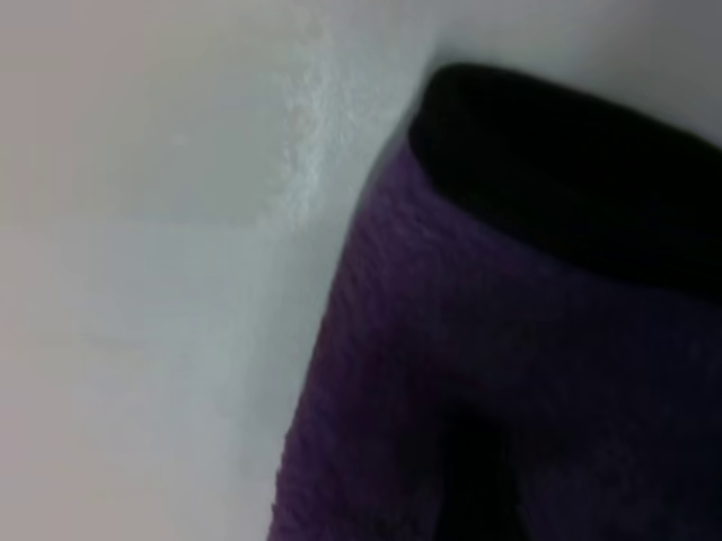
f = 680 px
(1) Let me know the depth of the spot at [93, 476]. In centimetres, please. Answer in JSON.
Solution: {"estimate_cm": 14.6}
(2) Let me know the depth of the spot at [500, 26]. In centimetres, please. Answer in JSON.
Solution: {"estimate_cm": 11.4}
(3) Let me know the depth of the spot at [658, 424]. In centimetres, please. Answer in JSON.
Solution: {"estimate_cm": 12.0}
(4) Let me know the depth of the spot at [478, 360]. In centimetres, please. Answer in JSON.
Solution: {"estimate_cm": 11.8}
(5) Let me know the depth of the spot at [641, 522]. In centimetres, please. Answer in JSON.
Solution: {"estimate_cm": 12.5}
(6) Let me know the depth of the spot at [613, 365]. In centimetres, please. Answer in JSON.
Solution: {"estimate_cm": 11.8}
